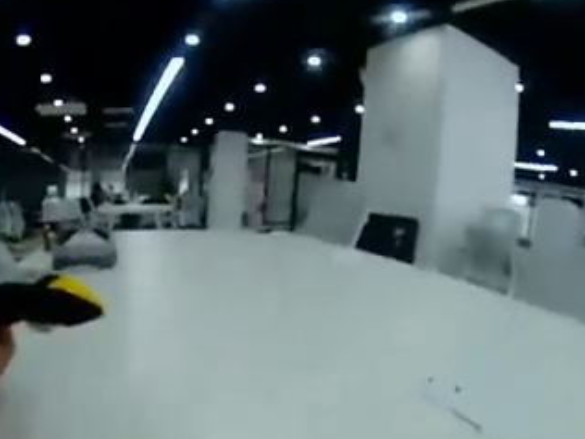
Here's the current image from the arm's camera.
what depth is the surface at <30, 410> at
Report lengths in centimetres. Leave out the unit.
24.9
farther from camera: the surface at <563, 334> or the surface at <558, 291>?
surface at <558, 291>
The surface at <95, 171> is how far from the surface at <558, 291> in centimetres? Leave out the unit.
580.0
Is the surface at <241, 112> or is the surface at <113, 380> the farther one from the camera?
surface at <241, 112>
